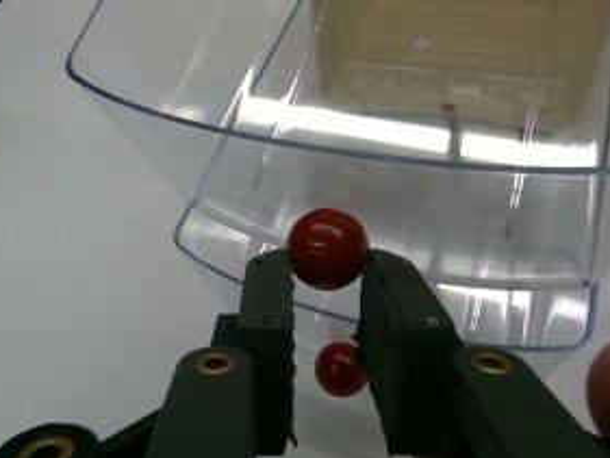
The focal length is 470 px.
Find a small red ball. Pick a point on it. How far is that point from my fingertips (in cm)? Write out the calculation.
Where the fingertips would meet: at (325, 287), depth ≈ 11.2 cm
Small red ball: at (328, 242), depth ≈ 10.9 cm
Ahead = object depth - fingertip depth = 10.9 - 11.2 = -0.3 cm
Right of the fingertips ≈ 0.1 cm
Down from the fingertips ≈ -1.1 cm
Total distance = √(ahead² + right² + down²) = √((-0.3)² + 0.1² + (-1.1)²) = 1.1 cm
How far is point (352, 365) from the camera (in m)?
0.127
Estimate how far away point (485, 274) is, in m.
0.198
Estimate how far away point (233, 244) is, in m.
0.229
